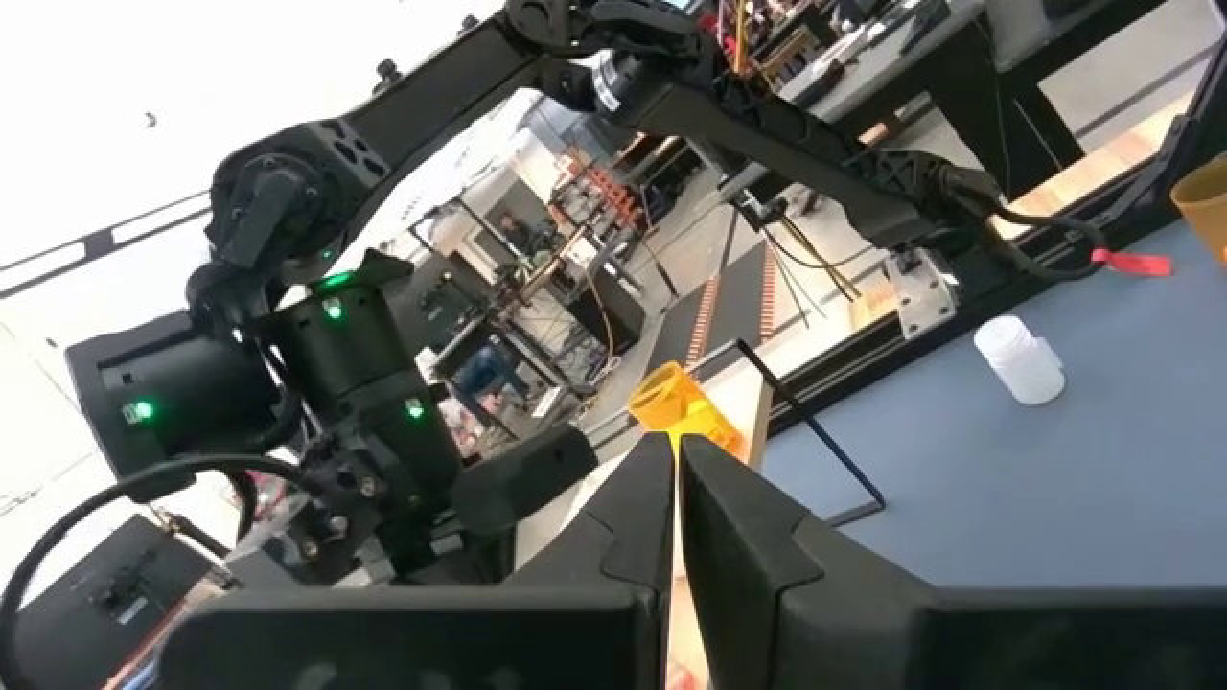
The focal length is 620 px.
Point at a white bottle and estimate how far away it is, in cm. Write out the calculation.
Pixel: (1024, 363)
Opposite edges: (991, 318), (1052, 399)
Size in pixels = √((1052 - 991)² + (399 - 318)²) = 101 px
Real size ≈ 7.0 cm
Distance = focal length · real size / size in pixels = 620 · 7.0 / 101 = 43.0 cm
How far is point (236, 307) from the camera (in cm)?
27.6
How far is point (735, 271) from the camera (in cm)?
373.0
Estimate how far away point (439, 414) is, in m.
0.312
